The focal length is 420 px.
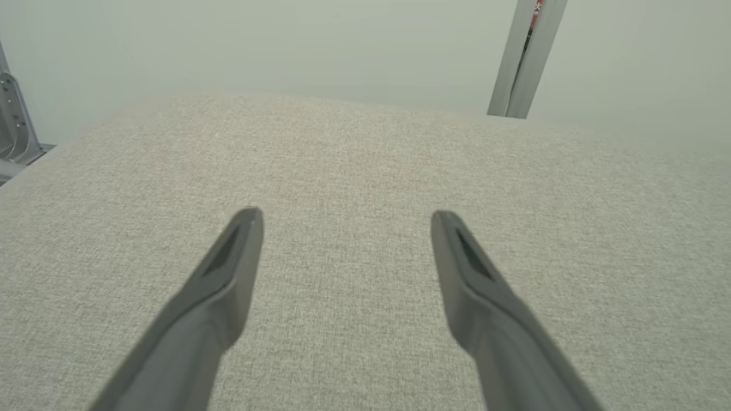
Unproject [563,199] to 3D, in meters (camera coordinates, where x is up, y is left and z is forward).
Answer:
(0.005, -0.155, 0.339)

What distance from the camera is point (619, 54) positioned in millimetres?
740

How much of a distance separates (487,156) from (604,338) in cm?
19.3

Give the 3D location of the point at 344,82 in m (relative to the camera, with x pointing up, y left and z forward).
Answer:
(0.233, 0.040, 0.785)

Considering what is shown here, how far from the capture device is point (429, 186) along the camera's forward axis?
334mm

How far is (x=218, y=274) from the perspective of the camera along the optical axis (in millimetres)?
80

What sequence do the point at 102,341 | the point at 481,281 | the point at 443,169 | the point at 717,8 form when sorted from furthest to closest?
the point at 717,8
the point at 443,169
the point at 102,341
the point at 481,281

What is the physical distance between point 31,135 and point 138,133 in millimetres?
744

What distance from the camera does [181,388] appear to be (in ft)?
0.210

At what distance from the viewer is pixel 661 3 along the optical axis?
689mm

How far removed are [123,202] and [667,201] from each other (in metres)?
0.427

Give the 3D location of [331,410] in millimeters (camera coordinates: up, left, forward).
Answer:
(-94, 15, 190)

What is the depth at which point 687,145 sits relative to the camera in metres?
0.478

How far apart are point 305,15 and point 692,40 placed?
2.171 feet

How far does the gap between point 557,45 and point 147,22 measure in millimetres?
739

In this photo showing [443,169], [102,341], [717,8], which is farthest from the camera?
[717,8]

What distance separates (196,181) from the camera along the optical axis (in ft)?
1.034

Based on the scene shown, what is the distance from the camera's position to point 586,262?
0.279 m

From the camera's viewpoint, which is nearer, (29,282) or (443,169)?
(29,282)

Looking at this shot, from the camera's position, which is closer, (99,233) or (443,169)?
(99,233)

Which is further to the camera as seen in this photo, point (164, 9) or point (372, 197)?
point (164, 9)

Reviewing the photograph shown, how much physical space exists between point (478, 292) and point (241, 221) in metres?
0.054

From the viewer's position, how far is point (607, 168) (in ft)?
1.282
